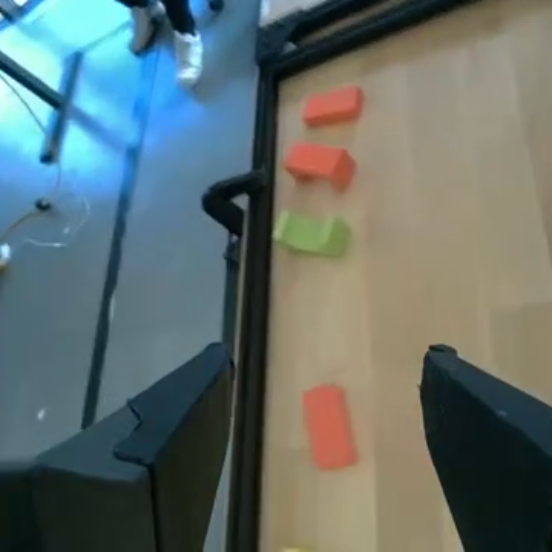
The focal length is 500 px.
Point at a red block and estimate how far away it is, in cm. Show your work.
Pixel: (327, 427)
Edges: (320, 385), (336, 468)
Size in pixels = √((336 − 320)² + (468 − 385)²) = 85 px
Actual size ≈ 6.4 cm
Distance = focal length × actual size / size in pixels = 500 × 6.4 / 85 = 37.6 cm
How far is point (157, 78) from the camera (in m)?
2.336
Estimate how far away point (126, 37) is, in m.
2.647
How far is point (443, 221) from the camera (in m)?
0.417
